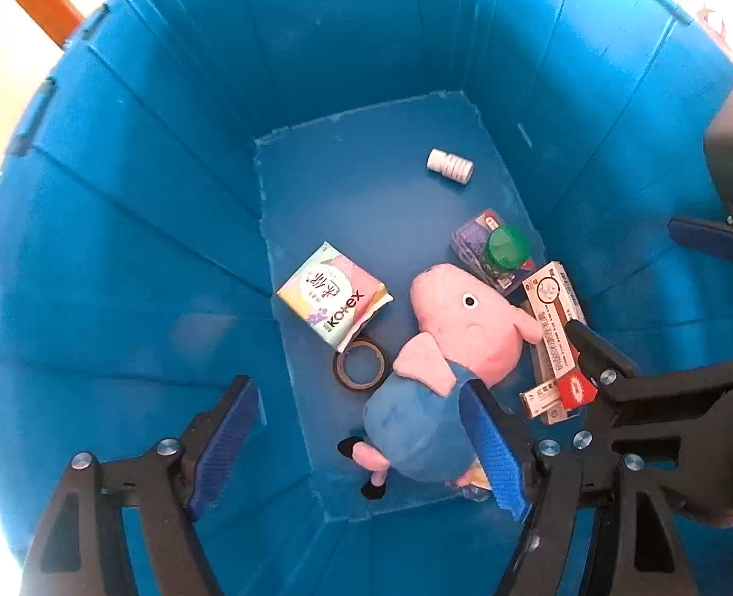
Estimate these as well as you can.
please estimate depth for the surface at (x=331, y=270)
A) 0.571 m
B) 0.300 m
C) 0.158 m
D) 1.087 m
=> B
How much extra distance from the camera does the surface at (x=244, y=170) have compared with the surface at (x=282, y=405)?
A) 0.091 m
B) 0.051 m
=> B
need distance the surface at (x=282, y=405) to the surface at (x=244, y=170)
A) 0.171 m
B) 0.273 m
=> B
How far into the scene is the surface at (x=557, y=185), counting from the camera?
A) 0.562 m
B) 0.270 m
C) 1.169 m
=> B
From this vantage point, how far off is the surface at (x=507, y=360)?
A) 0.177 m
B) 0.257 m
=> B
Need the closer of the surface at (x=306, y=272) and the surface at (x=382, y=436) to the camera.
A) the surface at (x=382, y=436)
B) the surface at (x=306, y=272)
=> A
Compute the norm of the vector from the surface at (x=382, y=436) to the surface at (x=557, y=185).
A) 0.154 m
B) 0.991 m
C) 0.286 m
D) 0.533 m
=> C
